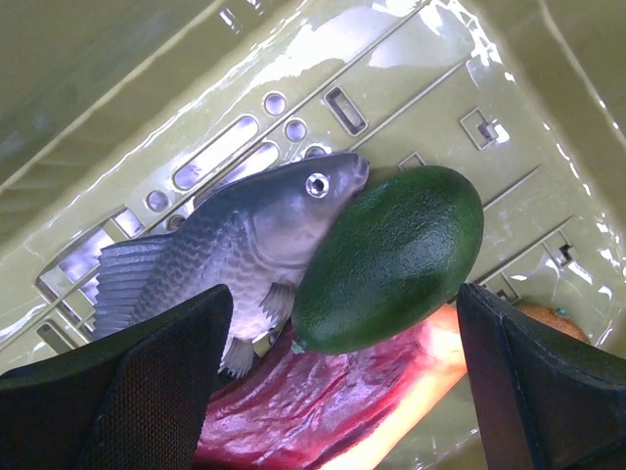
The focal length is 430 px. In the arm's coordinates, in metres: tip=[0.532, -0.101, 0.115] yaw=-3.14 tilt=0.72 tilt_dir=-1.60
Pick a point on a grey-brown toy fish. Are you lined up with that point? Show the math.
Grey-brown toy fish: pixel (241, 245)
Going straight down, the gripper lands at: (344, 284)
Gap right in the image ≈ -0.042 m
Gap up in the image ≈ 0.013 m
Image right, in the arm's axes = (cos(yaw), sin(yaw)) = (cos(-3.14), sin(-3.14)) = (-1.000, -0.002)
Image up, in the arm's axes = (-sin(yaw), cos(yaw)) = (0.002, -1.000)
Move = gap right × image right + gap up × image up = -0.042 × (-1.000, -0.002) + 0.013 × (0.002, -1.000) = (0.042, -0.013) m
Target = tip + move = (0.532, -0.101) + (0.042, -0.013) = (0.574, -0.114) m
Length of the move = √(0.042² + (-0.013)²) = 0.044 m
Lined up (within 0.02 m)? 0.044 ≥ 0.02, so no
